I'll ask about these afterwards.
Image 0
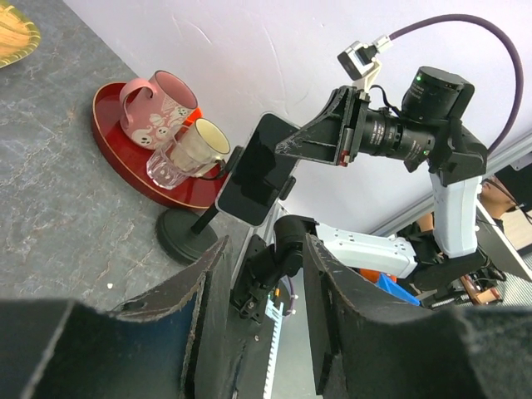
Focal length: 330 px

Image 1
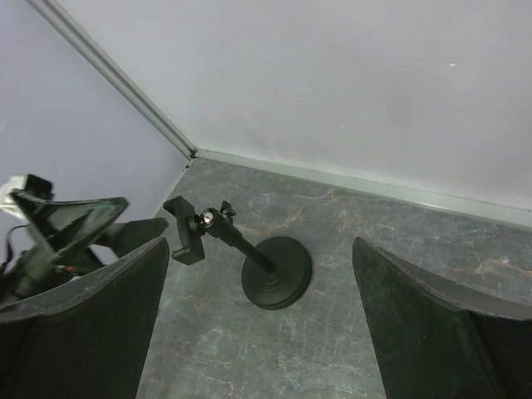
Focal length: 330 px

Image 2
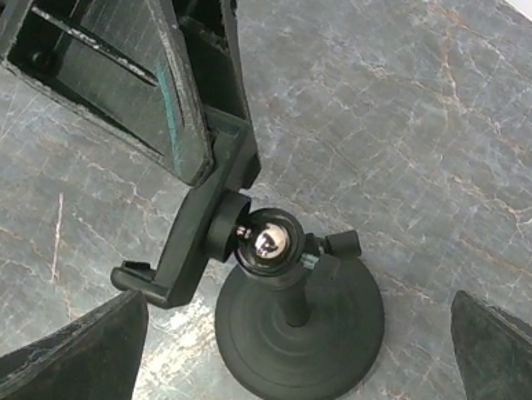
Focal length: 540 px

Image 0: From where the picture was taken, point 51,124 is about 47 cm away.
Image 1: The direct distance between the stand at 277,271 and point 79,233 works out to 26 cm.
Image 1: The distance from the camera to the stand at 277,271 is 47 cm.
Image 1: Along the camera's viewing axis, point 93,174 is 68 cm out.
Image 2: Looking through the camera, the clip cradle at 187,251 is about 19 cm away.
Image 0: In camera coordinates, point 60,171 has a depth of 43 cm.
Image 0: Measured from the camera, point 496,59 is 67 cm away.
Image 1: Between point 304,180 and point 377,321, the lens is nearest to point 377,321.
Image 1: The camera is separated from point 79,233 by 32 cm.
